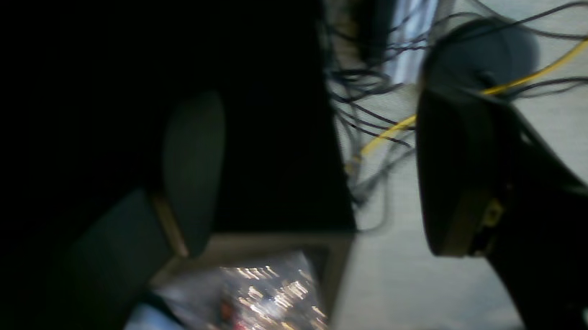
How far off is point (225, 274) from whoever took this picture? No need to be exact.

Around 25 centimeters

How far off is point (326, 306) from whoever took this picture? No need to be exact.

Around 27 centimeters

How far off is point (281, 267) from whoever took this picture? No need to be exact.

Around 24 centimeters

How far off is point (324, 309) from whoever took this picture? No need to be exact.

Around 27 centimeters

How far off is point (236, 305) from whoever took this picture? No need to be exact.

Around 26 centimeters

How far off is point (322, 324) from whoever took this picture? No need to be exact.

Around 28 centimeters

